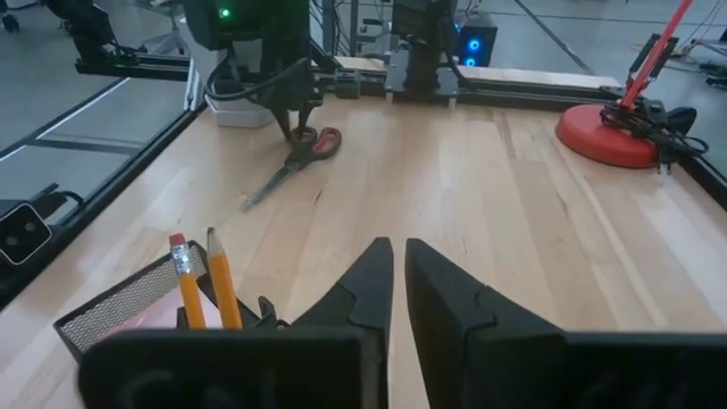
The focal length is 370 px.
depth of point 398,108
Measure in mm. about 622 millimeters
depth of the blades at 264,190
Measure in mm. about 439 millimeters
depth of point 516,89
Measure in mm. about 660 millimeters
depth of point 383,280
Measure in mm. about 78 millimeters
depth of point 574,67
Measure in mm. about 3239 millimeters
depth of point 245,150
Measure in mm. about 507 millimeters
